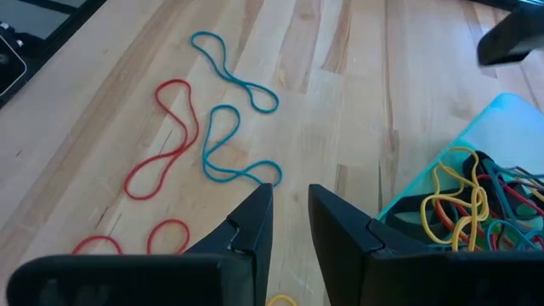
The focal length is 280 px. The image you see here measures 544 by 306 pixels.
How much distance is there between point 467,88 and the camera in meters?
0.36

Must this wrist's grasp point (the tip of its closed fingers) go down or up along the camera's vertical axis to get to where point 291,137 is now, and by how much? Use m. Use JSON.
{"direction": "up", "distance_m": 0.033}

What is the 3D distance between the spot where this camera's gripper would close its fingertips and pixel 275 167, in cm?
15.5

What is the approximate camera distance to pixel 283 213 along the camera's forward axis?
242 millimetres

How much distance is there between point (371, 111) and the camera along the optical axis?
0.32 meters

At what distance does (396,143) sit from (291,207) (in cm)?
14.3

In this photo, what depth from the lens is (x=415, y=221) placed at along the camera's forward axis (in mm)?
236

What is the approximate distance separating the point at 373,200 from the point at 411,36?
0.935ft

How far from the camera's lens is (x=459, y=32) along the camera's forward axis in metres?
0.43

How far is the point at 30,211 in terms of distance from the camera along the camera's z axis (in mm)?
212

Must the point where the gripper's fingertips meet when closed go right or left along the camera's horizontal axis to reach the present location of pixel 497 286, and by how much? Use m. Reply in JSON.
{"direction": "right", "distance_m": 0.019}

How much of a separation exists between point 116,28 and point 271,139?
232 mm

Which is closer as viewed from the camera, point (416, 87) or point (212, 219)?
point (212, 219)

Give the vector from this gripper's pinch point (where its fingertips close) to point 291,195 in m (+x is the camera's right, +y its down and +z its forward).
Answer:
(0.009, 0.022, 0.143)

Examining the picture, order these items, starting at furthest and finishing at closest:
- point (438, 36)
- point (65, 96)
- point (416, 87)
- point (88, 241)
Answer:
1. point (438, 36)
2. point (416, 87)
3. point (65, 96)
4. point (88, 241)

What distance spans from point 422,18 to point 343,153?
31.3 cm

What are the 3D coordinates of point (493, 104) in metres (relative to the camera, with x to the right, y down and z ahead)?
(0.220, -0.046, 0.270)

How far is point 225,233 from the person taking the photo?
0.218 feet

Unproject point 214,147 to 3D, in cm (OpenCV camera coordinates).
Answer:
(-5.3, -0.4, 26.5)

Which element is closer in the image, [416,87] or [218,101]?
[218,101]

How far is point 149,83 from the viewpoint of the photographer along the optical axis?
29.1 centimetres

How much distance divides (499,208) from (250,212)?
10.83 inches

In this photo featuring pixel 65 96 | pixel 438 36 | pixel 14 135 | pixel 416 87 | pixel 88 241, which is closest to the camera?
pixel 88 241

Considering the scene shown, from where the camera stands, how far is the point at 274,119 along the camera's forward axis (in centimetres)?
29.3

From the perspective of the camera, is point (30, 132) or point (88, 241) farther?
point (30, 132)

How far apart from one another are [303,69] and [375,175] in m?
0.15

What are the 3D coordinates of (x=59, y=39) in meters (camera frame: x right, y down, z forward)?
(-0.233, -0.123, 0.303)
